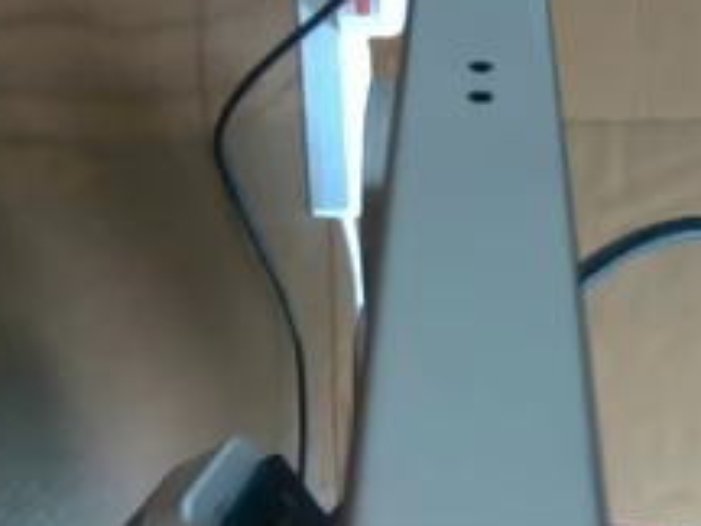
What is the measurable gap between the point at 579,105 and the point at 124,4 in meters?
0.63

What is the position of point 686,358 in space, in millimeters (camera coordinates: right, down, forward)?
(320, 91, 977)

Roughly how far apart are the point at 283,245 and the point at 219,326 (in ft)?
0.28

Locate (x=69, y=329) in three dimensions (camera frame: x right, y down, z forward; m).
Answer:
(-0.092, 0.022, 0.367)

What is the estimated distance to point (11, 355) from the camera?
0.34m

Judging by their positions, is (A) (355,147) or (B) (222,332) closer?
(B) (222,332)

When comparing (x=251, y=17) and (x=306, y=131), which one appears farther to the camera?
(x=306, y=131)

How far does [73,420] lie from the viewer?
1.208ft

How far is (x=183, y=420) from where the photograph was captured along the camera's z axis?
1.477 ft

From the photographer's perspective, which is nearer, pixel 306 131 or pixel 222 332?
pixel 222 332

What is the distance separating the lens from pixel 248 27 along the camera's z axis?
19.88 inches

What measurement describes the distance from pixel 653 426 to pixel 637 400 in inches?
1.20

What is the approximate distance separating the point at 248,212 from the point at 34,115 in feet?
0.56

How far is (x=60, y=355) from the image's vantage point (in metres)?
0.36

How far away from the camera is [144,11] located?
411mm

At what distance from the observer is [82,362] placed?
374mm

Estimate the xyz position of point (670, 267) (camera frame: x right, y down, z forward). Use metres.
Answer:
(0.300, 0.005, 0.961)

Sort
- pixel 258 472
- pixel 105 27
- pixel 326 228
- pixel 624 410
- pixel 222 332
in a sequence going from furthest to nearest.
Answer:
pixel 624 410 → pixel 326 228 → pixel 222 332 → pixel 105 27 → pixel 258 472

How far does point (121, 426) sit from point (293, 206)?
0.20 meters

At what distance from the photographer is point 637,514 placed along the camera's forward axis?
103.1cm

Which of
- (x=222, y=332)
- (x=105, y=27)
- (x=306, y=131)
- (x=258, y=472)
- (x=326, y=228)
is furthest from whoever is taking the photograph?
(x=326, y=228)

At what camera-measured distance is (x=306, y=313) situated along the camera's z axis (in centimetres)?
59.3
